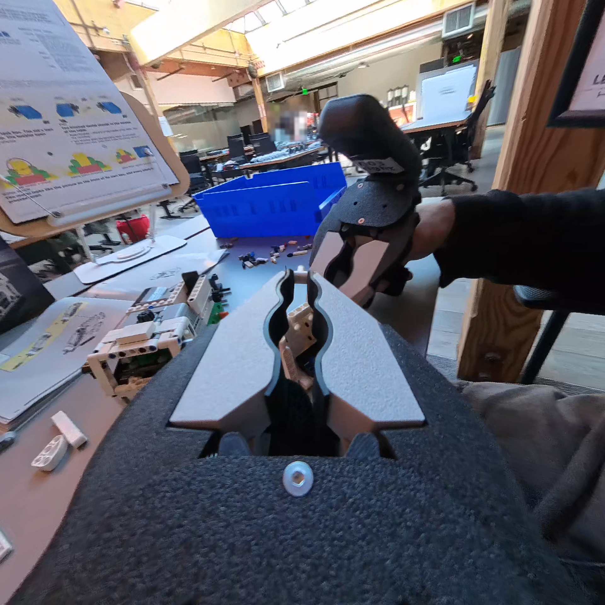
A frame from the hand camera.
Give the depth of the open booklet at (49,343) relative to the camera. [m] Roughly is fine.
about 0.33 metres
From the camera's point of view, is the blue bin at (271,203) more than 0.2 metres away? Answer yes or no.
yes
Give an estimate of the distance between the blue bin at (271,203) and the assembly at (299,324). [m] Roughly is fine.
about 0.36 metres
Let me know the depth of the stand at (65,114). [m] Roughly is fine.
about 0.47 metres
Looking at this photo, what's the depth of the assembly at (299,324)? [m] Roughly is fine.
about 0.21 metres
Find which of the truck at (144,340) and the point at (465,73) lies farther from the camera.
the point at (465,73)
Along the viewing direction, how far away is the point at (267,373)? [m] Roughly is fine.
about 0.08 metres
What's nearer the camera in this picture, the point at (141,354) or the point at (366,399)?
the point at (366,399)
